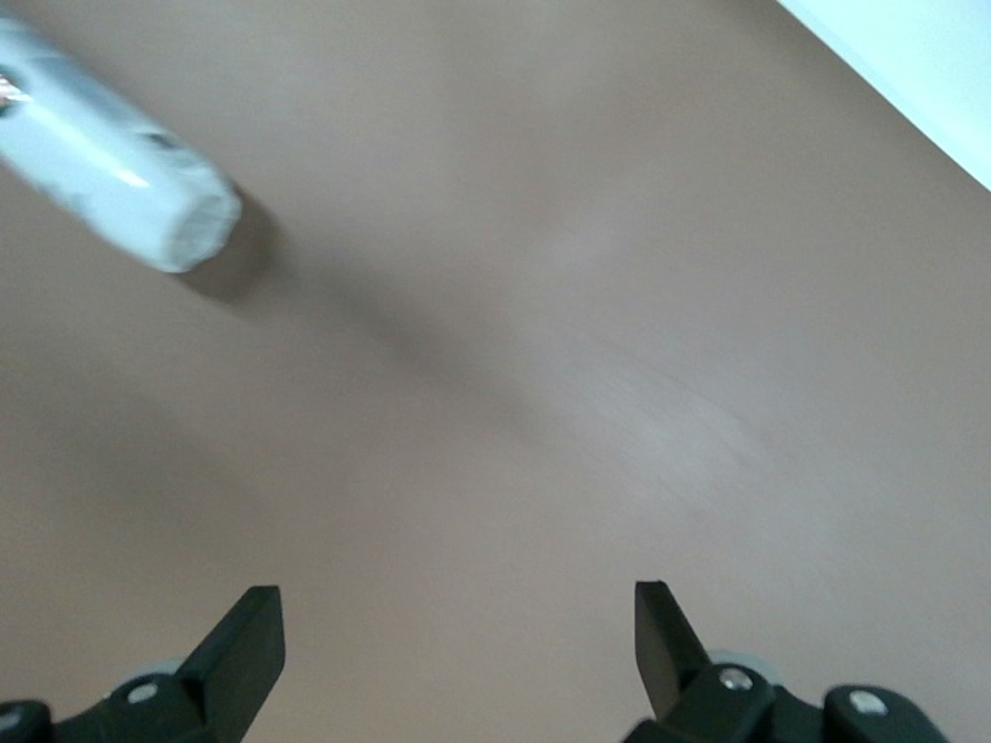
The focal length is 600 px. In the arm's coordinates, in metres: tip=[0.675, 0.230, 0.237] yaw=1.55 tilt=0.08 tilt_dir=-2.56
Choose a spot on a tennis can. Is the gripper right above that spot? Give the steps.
Tennis can: at (123, 157)
Where the gripper would land: (495, 446)
Offset right in the picture: about -0.187 m
Offset up in the picture: about 0.166 m
Picture right, in the arm's axes = (cos(yaw), sin(yaw)) = (cos(1.55), sin(1.55)) = (0.021, 1.000)
Picture up, in the arm's axes = (-sin(yaw), cos(yaw)) = (-1.000, 0.021)
Move = offset right * picture right + offset up * picture up = -0.187 * (0.021, 1.000) + 0.166 * (-1.000, 0.021) = (-0.170, -0.184) m
New position = tip + move = (0.675, 0.230) + (-0.170, -0.184) = (0.505, 0.046) m
Distance to move = sqrt((-0.170)^2 + (-0.184)^2) = 0.251 m
Lined up (within 0.02 m)? 0.251 >= 0.02, so no
